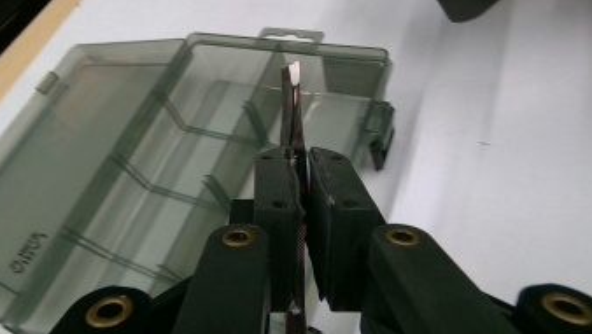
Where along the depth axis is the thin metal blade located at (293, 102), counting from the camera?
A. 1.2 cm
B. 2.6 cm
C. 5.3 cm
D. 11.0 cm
D. 11.0 cm
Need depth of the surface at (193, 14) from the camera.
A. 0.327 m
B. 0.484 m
A. 0.327 m
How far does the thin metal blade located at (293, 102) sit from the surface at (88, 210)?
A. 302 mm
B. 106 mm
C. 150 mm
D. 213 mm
C. 150 mm
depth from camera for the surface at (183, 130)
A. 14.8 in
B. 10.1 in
B. 10.1 in
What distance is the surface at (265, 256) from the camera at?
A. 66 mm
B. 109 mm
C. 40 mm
A. 66 mm
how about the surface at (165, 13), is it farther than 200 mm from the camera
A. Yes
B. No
A. Yes
